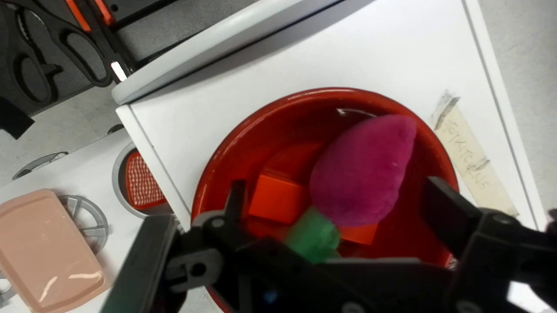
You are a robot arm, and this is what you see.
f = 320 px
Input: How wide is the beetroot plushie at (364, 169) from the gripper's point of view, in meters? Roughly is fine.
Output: about 0.05 m
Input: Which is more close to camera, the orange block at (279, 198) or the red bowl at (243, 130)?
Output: the red bowl
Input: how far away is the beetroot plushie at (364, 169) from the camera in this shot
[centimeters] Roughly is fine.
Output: about 17 cm
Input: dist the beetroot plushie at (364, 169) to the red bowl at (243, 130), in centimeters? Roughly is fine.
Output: about 7 cm
